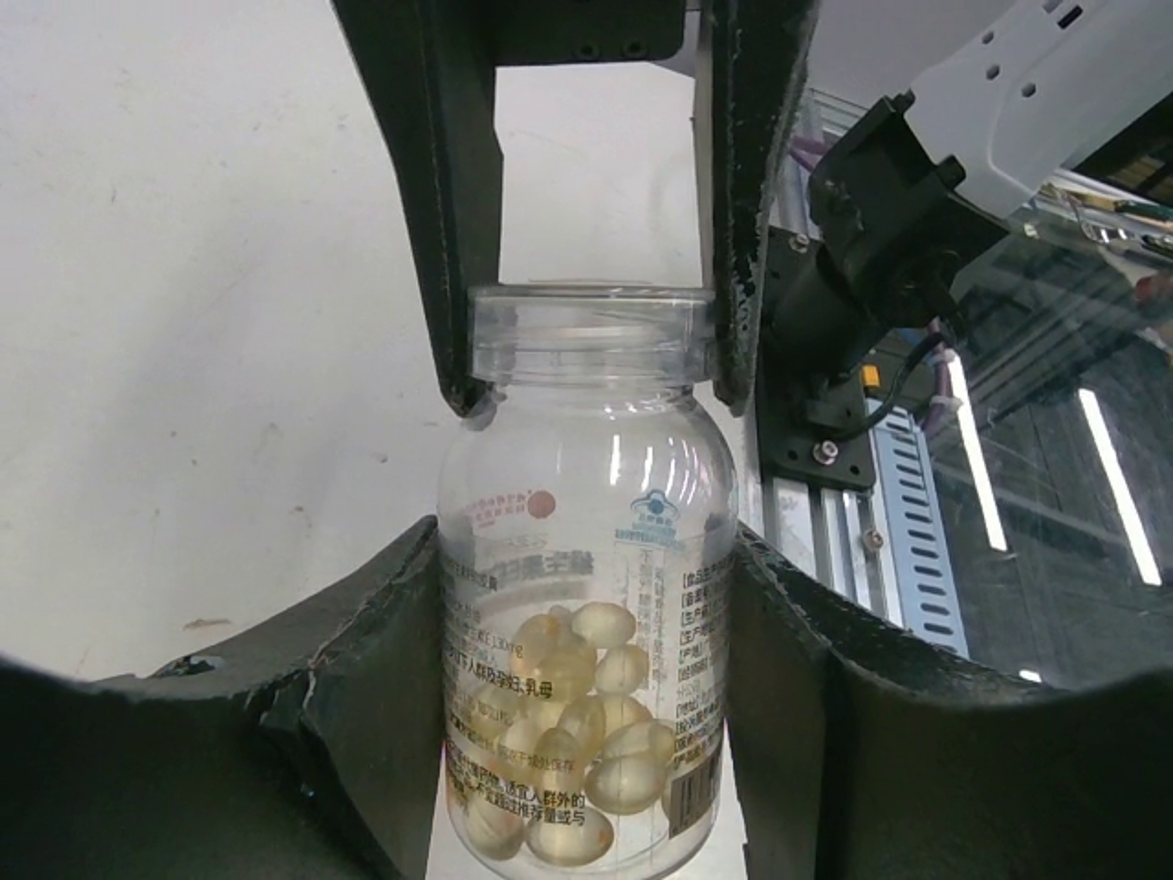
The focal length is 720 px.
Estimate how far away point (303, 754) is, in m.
0.07
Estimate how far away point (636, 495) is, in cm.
10.2
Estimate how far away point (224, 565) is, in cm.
28.5
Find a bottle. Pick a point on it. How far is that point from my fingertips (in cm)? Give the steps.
Where the fingertips would meet: pixel (587, 534), depth ≈ 14.9 cm
Bottle: pixel (589, 484), depth ≈ 10.1 cm
Ahead = object depth - fingertip depth = 10.1 - 14.9 = -4.8 cm
Right of the fingertips ≈ 0.0 cm
Down from the fingertips ≈ -1.3 cm
Distance = √(ahead² + right² + down²) = √((-4.8)² + 0.0² + (-1.3)²) = 5.0 cm
